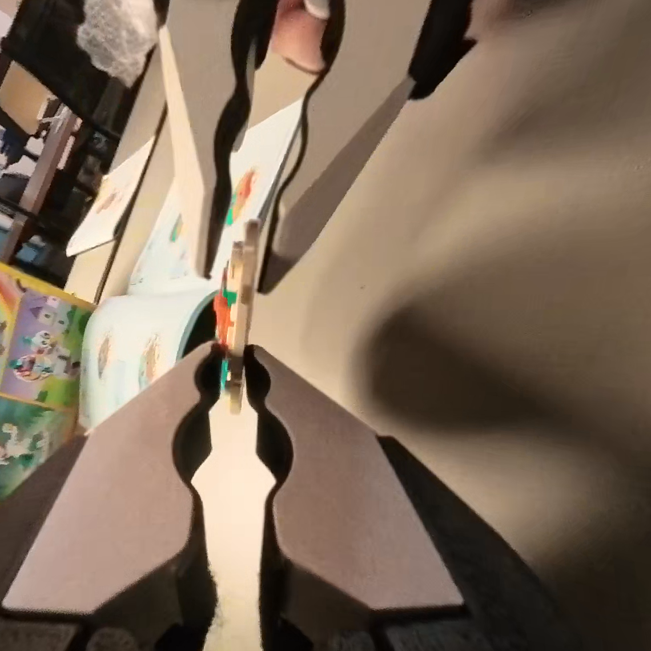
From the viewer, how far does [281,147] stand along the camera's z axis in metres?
0.298

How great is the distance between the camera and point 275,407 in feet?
0.338

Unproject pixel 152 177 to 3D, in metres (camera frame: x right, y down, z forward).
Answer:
(-0.185, -0.150, 0.479)

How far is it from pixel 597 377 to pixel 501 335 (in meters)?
0.028

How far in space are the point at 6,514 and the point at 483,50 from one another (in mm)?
228

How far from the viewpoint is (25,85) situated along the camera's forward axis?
2299mm

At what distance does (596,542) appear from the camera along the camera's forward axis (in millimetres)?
111

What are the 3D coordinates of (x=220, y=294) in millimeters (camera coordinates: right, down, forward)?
(-32, -8, 132)

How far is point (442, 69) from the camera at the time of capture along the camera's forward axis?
0.711ft

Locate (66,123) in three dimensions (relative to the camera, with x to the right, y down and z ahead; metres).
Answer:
(-1.266, -0.957, 2.175)

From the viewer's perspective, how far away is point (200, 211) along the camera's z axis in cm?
13.0

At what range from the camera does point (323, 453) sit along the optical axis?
3.55 inches

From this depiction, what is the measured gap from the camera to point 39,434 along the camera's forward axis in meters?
0.331

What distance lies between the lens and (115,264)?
1.492 ft

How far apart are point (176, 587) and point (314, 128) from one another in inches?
4.47
